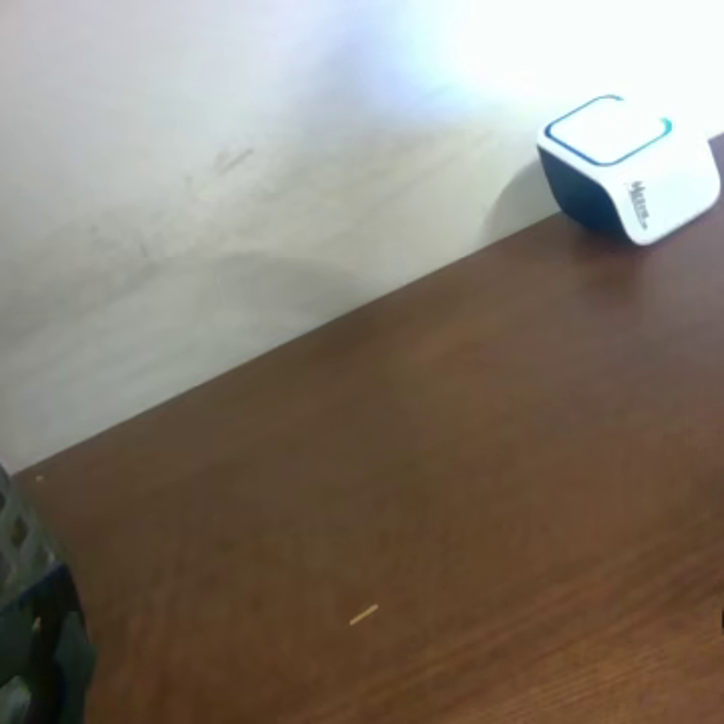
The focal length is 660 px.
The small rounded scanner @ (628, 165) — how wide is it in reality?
11.4 cm.
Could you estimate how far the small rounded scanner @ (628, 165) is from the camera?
47.4 cm.
